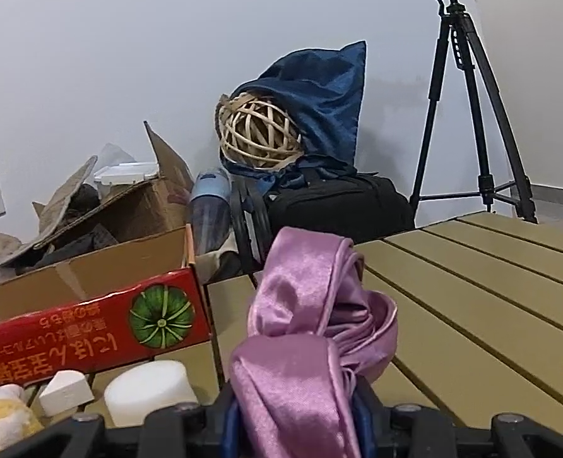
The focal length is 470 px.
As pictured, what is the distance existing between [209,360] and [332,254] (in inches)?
10.04

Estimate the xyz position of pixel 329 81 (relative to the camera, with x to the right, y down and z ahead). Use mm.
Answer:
(101, -322, 983)

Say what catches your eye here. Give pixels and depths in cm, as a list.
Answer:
- bunched pink satin cloth (310,357): 11.5 cm

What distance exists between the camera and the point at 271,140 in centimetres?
99.2

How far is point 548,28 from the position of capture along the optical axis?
1.987 metres

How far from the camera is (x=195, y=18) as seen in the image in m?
1.090

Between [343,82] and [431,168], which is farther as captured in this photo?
[431,168]

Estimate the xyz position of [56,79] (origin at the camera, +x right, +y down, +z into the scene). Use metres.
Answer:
(-0.563, -0.386, 1.041)

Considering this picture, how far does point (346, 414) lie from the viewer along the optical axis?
9.9 centimetres

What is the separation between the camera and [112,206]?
72.6cm

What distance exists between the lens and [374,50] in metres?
1.191

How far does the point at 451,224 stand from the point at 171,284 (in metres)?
0.397

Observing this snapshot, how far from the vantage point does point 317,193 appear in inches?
32.53

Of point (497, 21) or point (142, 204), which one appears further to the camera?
point (497, 21)

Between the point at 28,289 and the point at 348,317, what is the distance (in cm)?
57.0

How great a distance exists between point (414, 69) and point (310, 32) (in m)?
0.309

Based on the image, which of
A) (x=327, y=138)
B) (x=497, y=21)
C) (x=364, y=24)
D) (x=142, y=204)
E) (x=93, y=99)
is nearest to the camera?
(x=142, y=204)

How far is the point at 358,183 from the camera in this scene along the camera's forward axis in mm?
858
